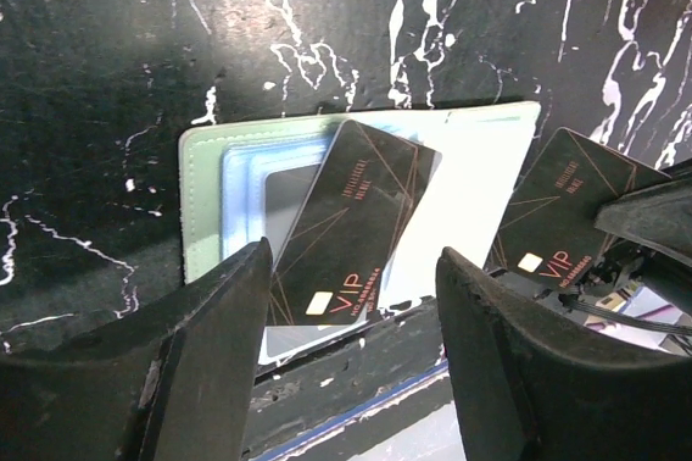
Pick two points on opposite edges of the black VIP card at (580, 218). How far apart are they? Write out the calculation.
Real size ~ 5.2 cm
Endpoints: (524, 179), (613, 241)
Size in the image = sqrt((613 - 524)**2 + (241 - 179)**2) = 108 px
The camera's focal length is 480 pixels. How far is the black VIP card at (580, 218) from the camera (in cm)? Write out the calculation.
Depth = focal length * real size / size in the image = 480 * 5.2 / 108 = 23.1 cm
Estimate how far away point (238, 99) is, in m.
0.144
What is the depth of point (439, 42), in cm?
17.4
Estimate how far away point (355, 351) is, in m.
0.257
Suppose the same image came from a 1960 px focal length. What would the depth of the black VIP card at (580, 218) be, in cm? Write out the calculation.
Depth = focal length * real size / size in the image = 1960 * 5.2 / 108 = 94.4 cm
